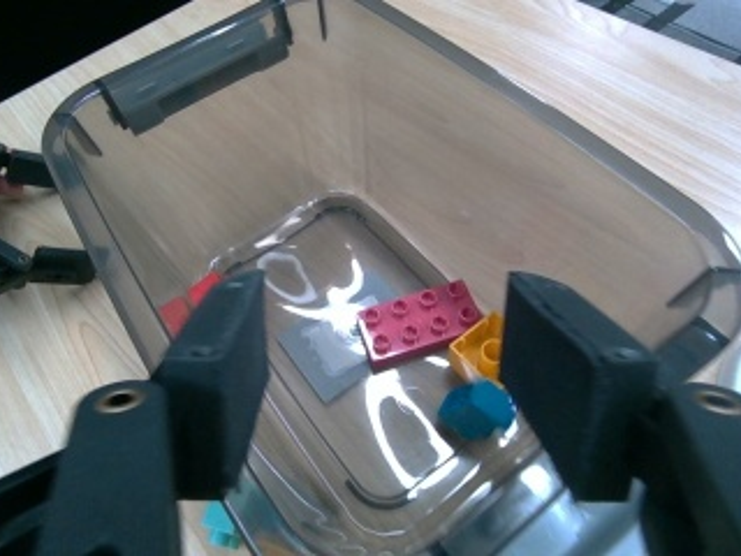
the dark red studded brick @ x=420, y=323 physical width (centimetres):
3.2
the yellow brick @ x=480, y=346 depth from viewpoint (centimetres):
25.2
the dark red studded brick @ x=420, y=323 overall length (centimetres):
6.2
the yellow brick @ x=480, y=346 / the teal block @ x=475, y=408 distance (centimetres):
3.6
